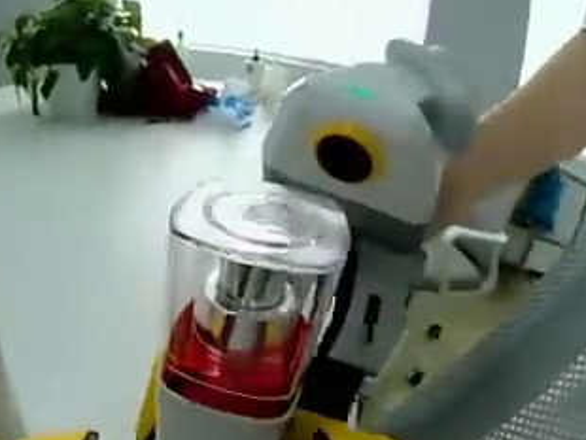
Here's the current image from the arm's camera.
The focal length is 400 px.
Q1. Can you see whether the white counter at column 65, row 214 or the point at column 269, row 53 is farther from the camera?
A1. the point at column 269, row 53

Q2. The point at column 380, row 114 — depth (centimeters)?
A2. about 14.1 centimeters

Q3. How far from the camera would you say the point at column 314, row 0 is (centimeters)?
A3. about 203.5 centimeters

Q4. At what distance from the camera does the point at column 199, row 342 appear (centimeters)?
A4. about 9.0 centimeters

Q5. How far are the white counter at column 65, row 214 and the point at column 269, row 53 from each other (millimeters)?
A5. about 2008 millimeters

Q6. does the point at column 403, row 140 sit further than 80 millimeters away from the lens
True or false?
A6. true

